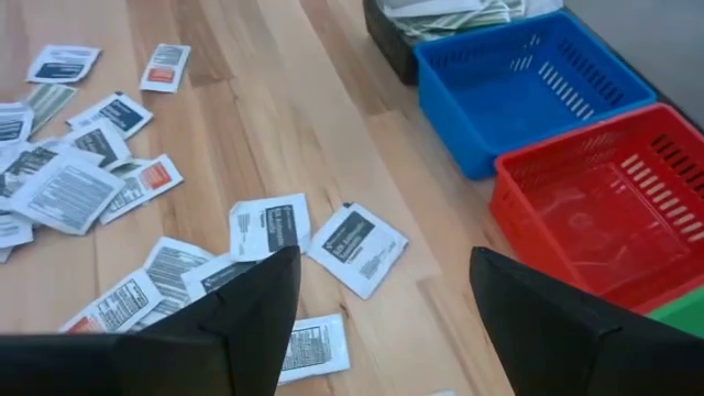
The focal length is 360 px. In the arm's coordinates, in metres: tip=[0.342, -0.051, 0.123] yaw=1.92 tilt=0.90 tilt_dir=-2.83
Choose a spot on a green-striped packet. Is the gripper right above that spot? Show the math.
Green-striped packet: at (50, 97)
Spot straight below the gripper: (361, 339)
Offset right in the image ≈ -0.269 m
Offset up in the image ≈ 0.194 m
Image right, in the arm's axes = (cos(yaw), sin(yaw)) = (cos(1.92), sin(1.92)) = (-0.342, 0.940)
Image up, in the arm's axes = (-sin(yaw), cos(yaw)) = (-0.940, -0.342)
Move = offset right × image right + offset up × image up = -0.269 × (-0.342, 0.940) + 0.194 × (-0.940, -0.342) = (-0.090, -0.319) m
Goal = tip + move = (0.342, -0.051) + (-0.090, -0.319) = (0.252, -0.370) m
Distance to move = √((-0.090)² + (-0.319)²) = 0.331 m
Lined up (within 0.02 m)? 0.331 ≥ 0.02, so no
